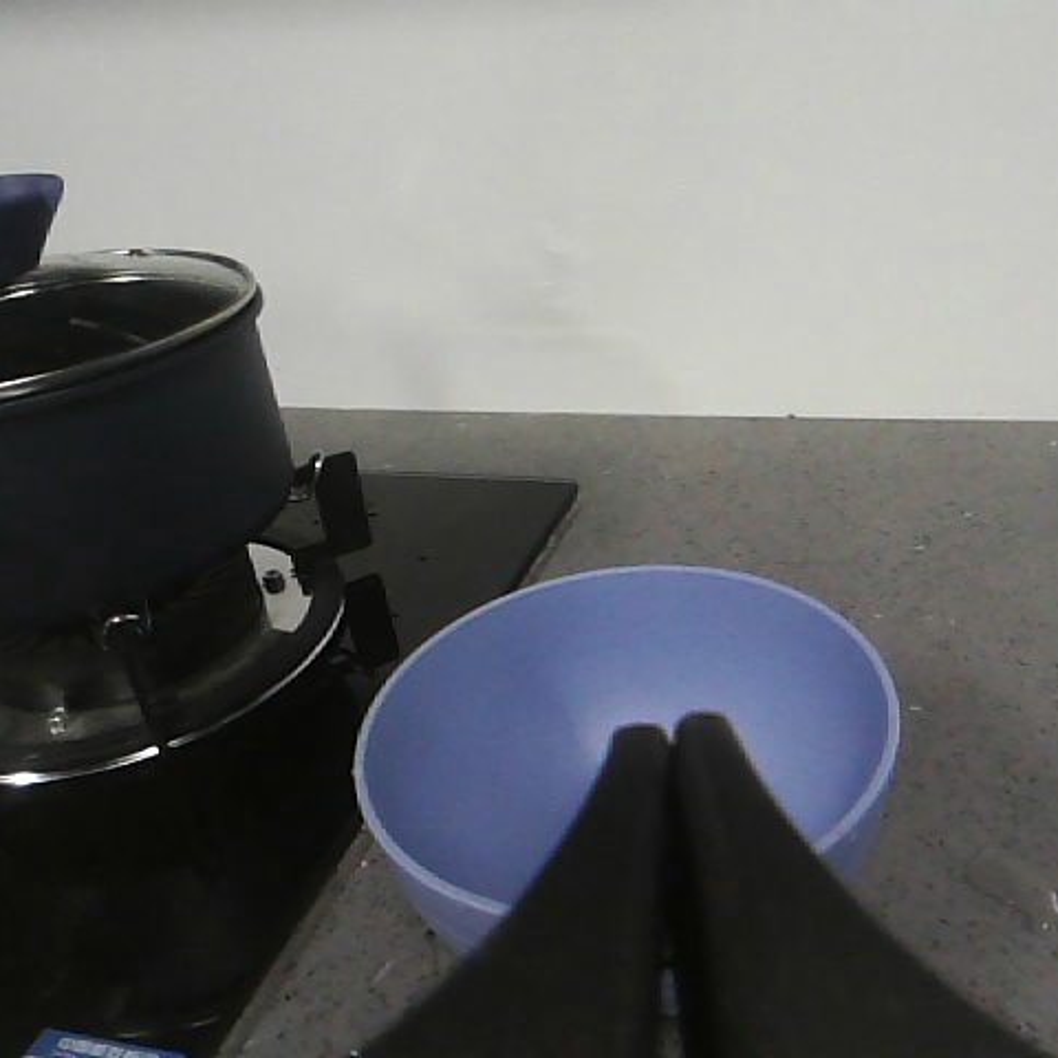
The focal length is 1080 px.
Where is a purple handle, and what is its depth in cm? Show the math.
Position in the image: (9, 210)
Endpoints: (13, 175), (13, 278)
Size in the image = 278 - 175 = 103 px
Actual size ≈ 3.8 cm
Depth = focal length · actual size / size in the image = 1080 · 3.8 / 103 = 39.8 cm
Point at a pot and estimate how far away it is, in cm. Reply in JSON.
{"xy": [126, 452], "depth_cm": 36.3}
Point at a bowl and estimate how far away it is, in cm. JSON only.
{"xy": [483, 739], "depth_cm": 34.1}
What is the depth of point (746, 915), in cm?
7.6
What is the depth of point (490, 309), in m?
0.665
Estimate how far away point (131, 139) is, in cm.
66.5
